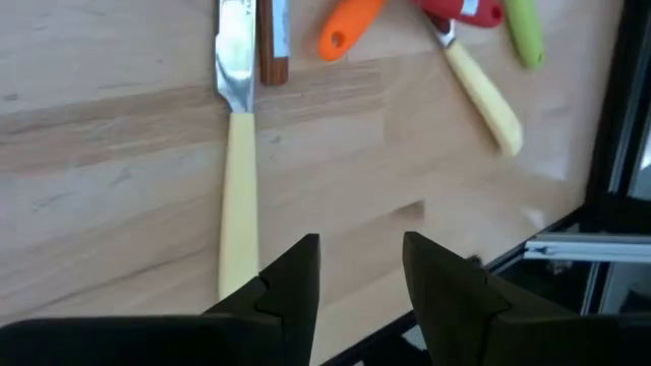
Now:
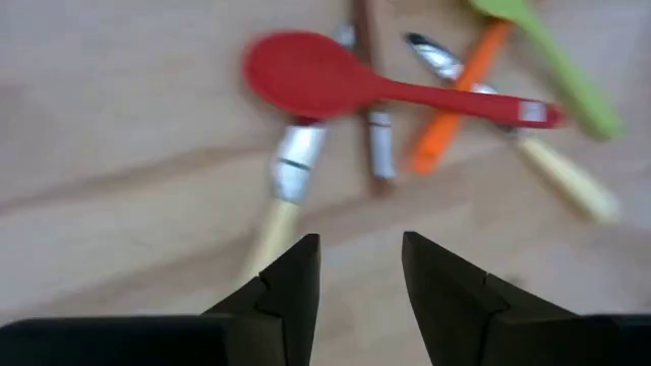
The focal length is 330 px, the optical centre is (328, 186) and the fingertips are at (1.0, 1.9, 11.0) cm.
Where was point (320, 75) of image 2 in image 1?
out of view
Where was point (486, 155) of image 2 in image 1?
[408, 54]
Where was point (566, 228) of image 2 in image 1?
[474, 159]
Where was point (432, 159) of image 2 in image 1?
[342, 44]
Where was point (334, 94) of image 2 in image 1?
out of view
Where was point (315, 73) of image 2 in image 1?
out of view
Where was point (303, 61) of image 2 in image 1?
out of view
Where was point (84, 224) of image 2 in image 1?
out of view
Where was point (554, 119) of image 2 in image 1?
[498, 18]
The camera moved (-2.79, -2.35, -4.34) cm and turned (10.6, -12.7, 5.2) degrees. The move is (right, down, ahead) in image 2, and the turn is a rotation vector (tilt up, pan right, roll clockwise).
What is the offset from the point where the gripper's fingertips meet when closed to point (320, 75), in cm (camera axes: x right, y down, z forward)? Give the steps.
Same point in image 1: out of view, so can't triangulate
Depth by eye: about 16.0 cm
Right of the camera = (x - centre x) * depth / focal length = (320 - 328) * 16.0 / 330 = -0.4 cm
Down from the camera = (y - centre y) * depth / focal length = (75 - 186) * 16.0 / 330 = -5.4 cm
From the fingertips = (right, down, depth) - fingertips = (-0.4, -5.4, 16.0) - (1.0, 1.9, 11.0) = (-1.4, -7.3, 5.0) cm
Between the fingers? no
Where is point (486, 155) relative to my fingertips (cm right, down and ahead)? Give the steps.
Same point in image 1: (408, 54)
Lens distortion: small
Corrected for the turn = (408, 54) rotated by (-10.6, 12.7, -5.2) degrees = (474, 104)
Parallax in y = 104 - 155 = -51 px
Pixels from centre = 104 - 186 = -82 px
Depth = (focal length * move down - pixels from centre * move ahead) / parallax = (330 * (-2.35) - (-82) * (-4.34)) / (-51) = (-775.5 - 355.88) / (-51) = -1131.38 / (-51) = 22.2 cm
Right of the camera = (x - centre x) * depth / focal length = (486 - 328) * 22.2 / 330 = 10.6 cm
Down from the camera = (y - centre y) * depth / focal length = (155 - 186) * 22.2 / 330 = -2.1 cm
From the fingertips = (right, down, depth) - fingertips = (10.6, -2.1, 22.2) - (1.0, 1.9, 11.0) = (9.6, -4.0, 11.2) cm
Between the fingers? no
